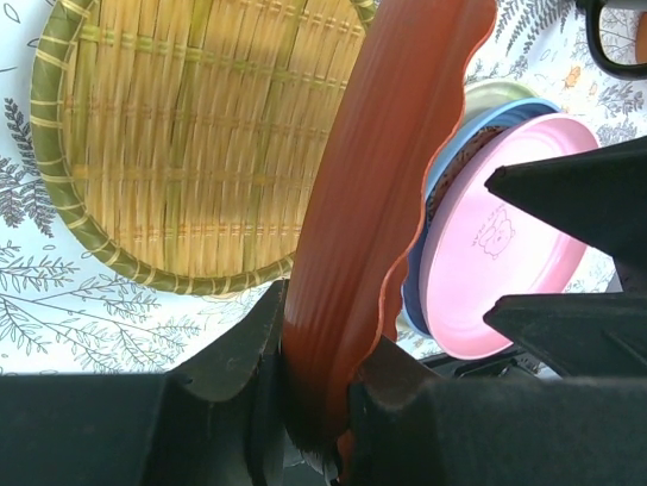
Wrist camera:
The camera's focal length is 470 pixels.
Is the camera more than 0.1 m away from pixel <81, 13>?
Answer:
Yep.
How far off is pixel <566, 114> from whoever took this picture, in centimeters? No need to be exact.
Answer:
That's 32 cm.
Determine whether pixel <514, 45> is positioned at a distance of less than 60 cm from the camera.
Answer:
Yep.
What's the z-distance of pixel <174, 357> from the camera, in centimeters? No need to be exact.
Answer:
I'd say 28 cm.
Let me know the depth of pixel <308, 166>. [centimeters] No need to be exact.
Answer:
Close to 26 cm.
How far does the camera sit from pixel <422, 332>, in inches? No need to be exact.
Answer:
Pixel <422, 332> sits about 14 in away.
